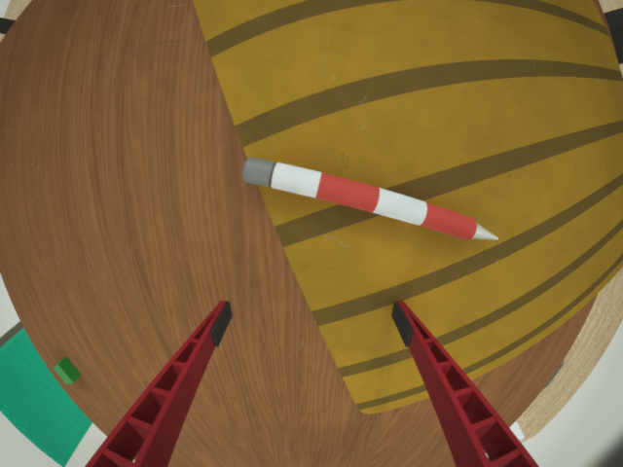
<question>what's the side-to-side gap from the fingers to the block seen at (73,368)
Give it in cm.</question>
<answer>For the block seen at (73,368): 29.0 cm to the left.</answer>
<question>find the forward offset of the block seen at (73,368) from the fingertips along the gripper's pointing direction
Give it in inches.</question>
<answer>Around 0.5 in forward.</answer>
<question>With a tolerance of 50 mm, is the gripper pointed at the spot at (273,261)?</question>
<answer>Yes.</answer>
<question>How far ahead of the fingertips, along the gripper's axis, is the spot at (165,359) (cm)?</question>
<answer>Roughly 0.9 cm ahead of the tips.</answer>
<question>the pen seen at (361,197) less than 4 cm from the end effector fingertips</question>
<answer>No.</answer>
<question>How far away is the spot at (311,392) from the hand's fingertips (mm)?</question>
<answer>Looks like 70 mm.</answer>
